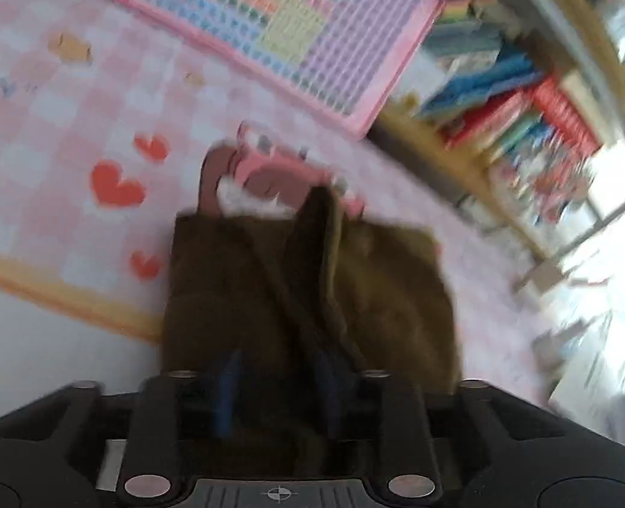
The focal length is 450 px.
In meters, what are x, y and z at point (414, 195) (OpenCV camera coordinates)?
(0.123, -0.069, 0.529)

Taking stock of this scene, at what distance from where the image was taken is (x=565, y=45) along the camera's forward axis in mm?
556

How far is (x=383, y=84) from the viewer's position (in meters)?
0.48

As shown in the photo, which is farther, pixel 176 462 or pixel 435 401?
pixel 435 401

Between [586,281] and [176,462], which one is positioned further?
[586,281]

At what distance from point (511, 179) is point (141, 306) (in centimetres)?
62.6

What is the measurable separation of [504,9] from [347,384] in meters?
0.62

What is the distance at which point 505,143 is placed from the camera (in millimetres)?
706

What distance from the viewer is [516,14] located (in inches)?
22.04

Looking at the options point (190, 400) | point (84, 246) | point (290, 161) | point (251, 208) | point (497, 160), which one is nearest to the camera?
point (190, 400)

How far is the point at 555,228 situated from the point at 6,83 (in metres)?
0.81

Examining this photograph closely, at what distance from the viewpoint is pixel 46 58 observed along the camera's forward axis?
23.7 cm

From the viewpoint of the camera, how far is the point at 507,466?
0.06 meters

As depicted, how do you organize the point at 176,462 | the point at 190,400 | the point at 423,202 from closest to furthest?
the point at 176,462 → the point at 190,400 → the point at 423,202

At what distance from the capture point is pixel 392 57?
0.47 meters

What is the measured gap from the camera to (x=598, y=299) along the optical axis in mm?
596

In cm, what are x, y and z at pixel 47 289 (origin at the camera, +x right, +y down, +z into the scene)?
(-11.2, 1.6, 16.9)

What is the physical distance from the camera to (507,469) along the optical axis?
2.45 inches

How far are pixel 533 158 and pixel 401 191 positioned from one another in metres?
0.27

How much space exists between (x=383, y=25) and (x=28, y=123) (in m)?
0.38

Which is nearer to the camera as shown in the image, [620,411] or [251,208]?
[251,208]

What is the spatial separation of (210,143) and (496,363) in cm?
35.4

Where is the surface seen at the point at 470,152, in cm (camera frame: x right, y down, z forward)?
(26.4, -16.7, 70.8)
